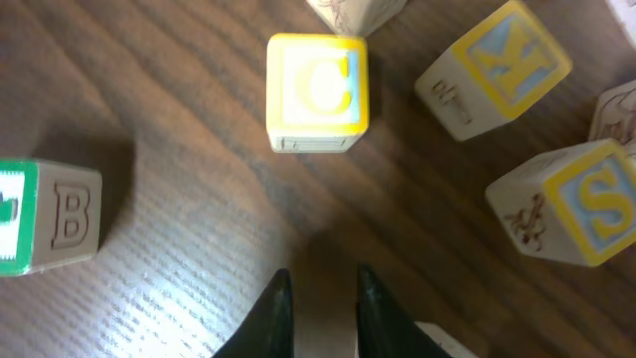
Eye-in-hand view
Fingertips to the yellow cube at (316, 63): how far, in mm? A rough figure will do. 69 millimeters
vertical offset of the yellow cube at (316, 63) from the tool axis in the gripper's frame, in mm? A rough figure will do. up 62 millimeters
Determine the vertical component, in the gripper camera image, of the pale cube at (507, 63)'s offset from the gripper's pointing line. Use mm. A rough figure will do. up 62 millimeters
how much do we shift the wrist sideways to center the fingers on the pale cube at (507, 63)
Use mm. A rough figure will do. right 60 millimeters
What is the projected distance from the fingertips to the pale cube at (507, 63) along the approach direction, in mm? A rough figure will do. 34 millimeters
